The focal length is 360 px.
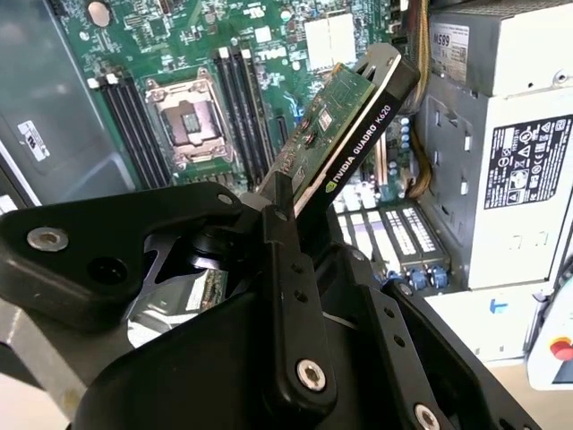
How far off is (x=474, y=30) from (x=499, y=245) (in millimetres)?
162

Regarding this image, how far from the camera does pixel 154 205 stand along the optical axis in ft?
0.290

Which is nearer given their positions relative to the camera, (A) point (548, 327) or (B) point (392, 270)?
(B) point (392, 270)

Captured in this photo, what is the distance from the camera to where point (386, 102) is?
126 millimetres

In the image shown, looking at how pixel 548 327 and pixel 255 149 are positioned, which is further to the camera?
pixel 548 327

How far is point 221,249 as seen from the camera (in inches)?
4.33

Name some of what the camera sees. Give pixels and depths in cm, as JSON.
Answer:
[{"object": "gpu", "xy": [344, 135], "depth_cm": 13.3}]

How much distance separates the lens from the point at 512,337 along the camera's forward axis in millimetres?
549

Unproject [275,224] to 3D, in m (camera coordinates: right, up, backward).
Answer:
(-0.003, -0.003, -0.114)

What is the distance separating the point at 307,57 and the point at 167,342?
1.102 feet

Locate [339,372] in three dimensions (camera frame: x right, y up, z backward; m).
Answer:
(0.011, -0.033, -0.075)

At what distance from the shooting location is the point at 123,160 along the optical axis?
1.328ft

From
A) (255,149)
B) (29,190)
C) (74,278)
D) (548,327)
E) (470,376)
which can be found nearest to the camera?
(74,278)

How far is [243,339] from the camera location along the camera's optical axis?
0.237 feet

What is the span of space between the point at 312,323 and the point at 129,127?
37.1 centimetres

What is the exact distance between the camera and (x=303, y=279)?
0.290 ft

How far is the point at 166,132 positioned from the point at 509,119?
0.316 meters

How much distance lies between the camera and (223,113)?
1.221 ft
